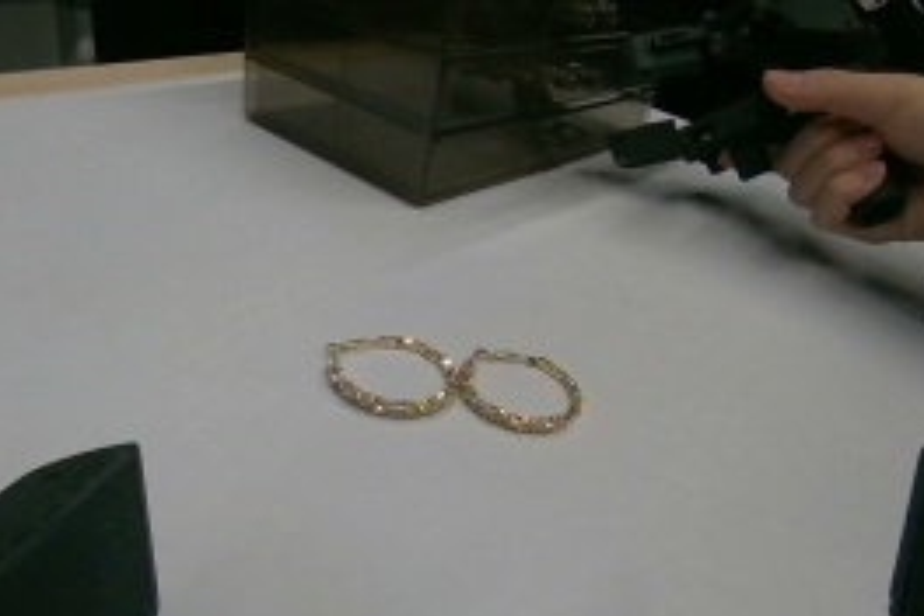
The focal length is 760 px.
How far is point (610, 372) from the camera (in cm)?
28.6
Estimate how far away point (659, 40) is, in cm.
38.3
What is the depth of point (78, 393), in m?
0.224
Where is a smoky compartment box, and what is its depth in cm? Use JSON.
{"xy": [446, 96], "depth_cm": 33.7}
